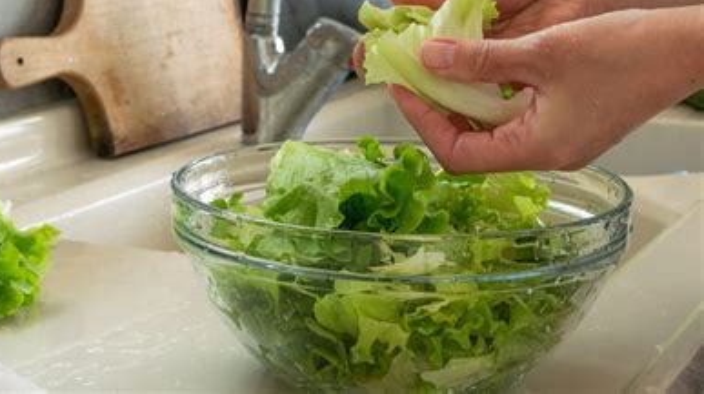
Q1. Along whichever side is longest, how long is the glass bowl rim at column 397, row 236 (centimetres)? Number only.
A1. 26

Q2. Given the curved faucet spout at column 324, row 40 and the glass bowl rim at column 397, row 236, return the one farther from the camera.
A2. curved faucet spout

